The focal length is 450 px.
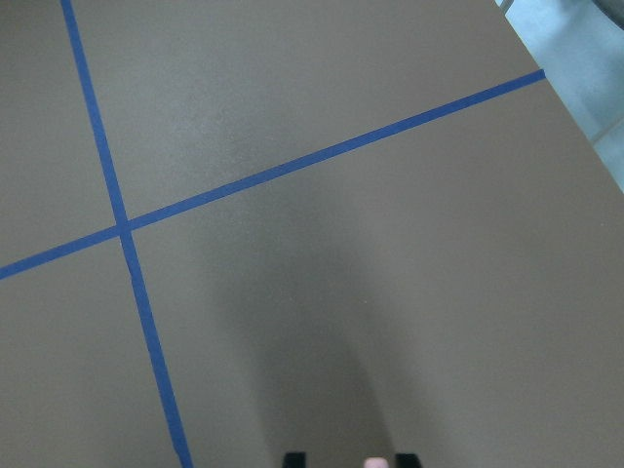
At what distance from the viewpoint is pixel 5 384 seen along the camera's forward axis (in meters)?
0.345

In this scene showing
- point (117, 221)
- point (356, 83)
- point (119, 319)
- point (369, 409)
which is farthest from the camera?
point (356, 83)

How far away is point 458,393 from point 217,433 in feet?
0.585

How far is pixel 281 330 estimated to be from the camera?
1.147 feet

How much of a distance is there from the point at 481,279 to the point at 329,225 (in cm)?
12.8

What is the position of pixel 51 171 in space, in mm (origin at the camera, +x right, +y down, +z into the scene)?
(-233, -55, 401)

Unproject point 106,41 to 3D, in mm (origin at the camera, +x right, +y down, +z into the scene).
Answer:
(-203, -188, 442)

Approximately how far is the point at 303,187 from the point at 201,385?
7.00 inches

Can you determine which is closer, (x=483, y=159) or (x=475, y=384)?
(x=475, y=384)

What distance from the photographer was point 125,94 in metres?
0.423

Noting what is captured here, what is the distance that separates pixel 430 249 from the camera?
14.37 inches

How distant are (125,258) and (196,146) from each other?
0.115 m

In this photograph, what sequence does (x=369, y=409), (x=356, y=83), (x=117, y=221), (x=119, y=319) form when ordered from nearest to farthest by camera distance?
(x=369, y=409)
(x=119, y=319)
(x=117, y=221)
(x=356, y=83)

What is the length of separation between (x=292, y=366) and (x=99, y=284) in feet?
0.561

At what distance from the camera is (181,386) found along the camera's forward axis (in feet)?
1.113

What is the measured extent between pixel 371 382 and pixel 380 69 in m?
0.277

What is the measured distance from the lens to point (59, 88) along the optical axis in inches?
16.86

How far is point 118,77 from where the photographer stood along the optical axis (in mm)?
429

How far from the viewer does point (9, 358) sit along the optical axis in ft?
1.154

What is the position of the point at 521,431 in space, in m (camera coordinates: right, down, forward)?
(0.148, 0.142, 0.321)

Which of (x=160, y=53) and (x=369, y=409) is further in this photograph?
(x=160, y=53)

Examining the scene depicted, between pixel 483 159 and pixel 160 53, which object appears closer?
pixel 483 159

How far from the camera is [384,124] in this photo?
40.1 cm
